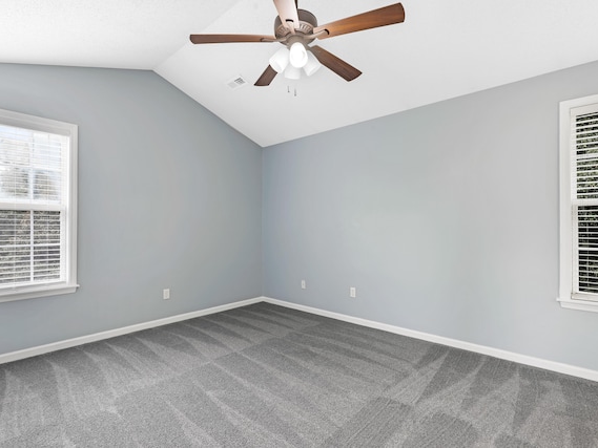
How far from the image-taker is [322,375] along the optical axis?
107 inches

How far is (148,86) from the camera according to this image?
12.5 ft

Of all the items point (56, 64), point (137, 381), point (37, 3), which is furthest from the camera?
point (56, 64)

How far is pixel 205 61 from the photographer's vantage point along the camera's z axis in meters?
3.53

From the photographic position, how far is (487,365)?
2.94 m

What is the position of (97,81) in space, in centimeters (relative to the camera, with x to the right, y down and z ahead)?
(-220, -156, 337)

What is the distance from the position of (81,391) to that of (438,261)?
3.46m

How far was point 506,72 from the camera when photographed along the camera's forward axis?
297cm

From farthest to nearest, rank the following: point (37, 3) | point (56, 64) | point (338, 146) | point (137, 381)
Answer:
point (338, 146) → point (56, 64) → point (137, 381) → point (37, 3)

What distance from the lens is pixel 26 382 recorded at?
2.46m

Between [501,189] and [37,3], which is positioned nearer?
[37,3]

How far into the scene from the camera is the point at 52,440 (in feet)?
5.99

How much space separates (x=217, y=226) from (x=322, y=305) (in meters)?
1.88

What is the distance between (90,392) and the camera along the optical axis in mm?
2342

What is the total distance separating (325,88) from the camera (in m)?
3.59

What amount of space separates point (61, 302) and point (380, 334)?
3.44 metres

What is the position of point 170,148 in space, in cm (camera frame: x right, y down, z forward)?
(-165, -97, 403)

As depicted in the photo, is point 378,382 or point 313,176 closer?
point 378,382

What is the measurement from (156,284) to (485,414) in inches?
138

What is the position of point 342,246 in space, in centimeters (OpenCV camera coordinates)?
(57, 29, 429)

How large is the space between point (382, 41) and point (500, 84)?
1232 millimetres

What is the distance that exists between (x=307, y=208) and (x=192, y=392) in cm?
289

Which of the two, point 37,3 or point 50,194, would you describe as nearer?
point 37,3
